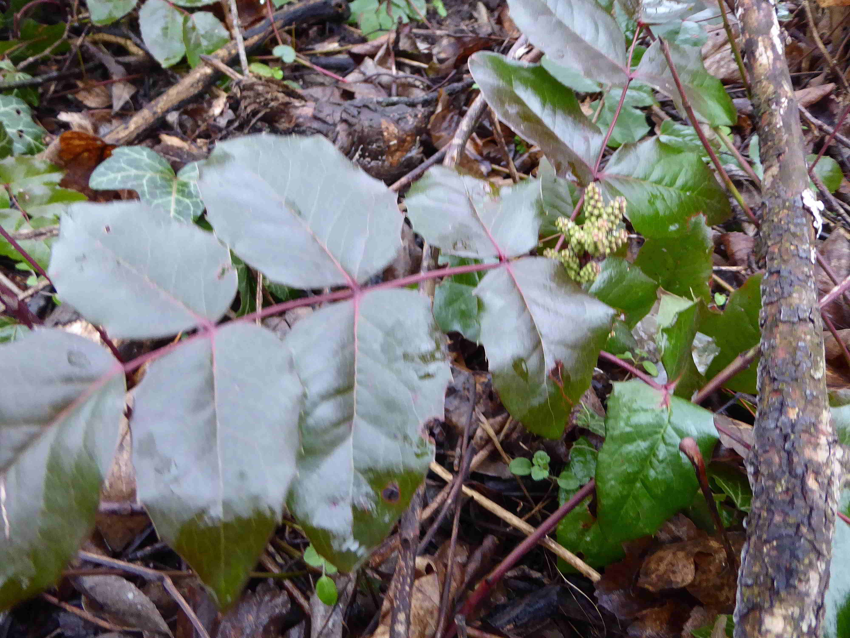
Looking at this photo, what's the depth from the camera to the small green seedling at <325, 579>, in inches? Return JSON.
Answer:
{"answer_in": 7.1}
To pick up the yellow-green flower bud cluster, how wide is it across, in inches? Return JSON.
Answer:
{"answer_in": 1.1}
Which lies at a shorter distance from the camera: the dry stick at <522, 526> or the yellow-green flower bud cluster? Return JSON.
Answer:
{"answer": "yellow-green flower bud cluster"}
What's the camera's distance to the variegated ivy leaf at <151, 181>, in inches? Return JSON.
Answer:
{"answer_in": 10.4}
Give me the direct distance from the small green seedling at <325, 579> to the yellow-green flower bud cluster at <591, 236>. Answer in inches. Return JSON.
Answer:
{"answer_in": 5.3}
